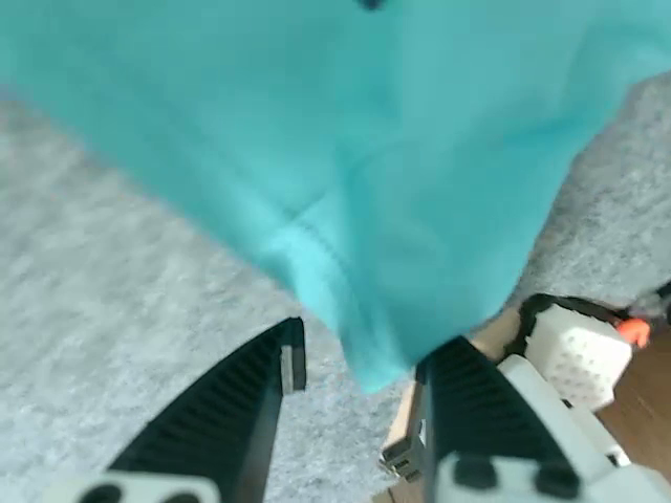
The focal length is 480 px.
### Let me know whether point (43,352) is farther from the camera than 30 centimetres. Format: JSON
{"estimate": false}

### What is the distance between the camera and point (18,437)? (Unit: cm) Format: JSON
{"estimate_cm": 18.6}

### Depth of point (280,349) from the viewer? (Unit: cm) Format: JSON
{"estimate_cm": 11.9}

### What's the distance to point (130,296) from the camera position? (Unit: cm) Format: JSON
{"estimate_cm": 15.4}

